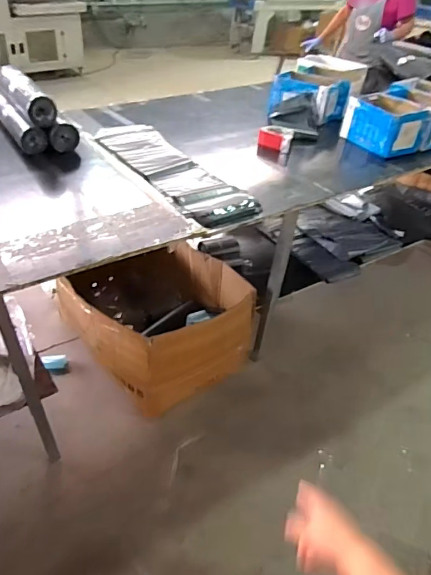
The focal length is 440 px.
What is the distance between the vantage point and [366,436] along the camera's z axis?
1863mm

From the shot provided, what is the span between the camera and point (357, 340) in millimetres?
2416

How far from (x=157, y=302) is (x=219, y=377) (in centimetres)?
55.9

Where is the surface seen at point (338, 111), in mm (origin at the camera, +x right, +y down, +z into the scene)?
(531, -767, 2113)

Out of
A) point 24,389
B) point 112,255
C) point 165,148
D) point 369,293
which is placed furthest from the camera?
point 369,293

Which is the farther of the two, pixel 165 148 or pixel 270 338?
pixel 270 338

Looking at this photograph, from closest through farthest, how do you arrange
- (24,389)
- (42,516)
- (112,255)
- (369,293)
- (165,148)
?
(112,255) < (24,389) < (42,516) < (165,148) < (369,293)

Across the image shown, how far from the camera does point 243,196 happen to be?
144.5 centimetres

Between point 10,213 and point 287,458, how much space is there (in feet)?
4.421

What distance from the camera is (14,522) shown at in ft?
4.689

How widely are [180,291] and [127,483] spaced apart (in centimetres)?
93.9

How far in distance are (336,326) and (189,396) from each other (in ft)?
3.432

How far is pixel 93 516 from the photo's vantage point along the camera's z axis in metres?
1.431

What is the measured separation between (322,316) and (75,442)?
1388 millimetres

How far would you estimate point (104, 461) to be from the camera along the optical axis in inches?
60.34

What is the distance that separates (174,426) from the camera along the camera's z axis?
1612 millimetres

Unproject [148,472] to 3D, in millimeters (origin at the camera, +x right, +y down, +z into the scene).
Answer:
(-239, 658, 1507)

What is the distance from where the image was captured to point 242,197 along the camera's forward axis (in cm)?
143.8

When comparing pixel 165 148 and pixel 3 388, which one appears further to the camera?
pixel 165 148

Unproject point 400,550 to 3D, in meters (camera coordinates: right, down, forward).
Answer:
(0.618, 0.889, 1.488)

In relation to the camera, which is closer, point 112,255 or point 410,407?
point 112,255

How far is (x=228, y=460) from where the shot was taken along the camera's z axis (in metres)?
1.645

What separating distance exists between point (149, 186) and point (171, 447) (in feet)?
3.020
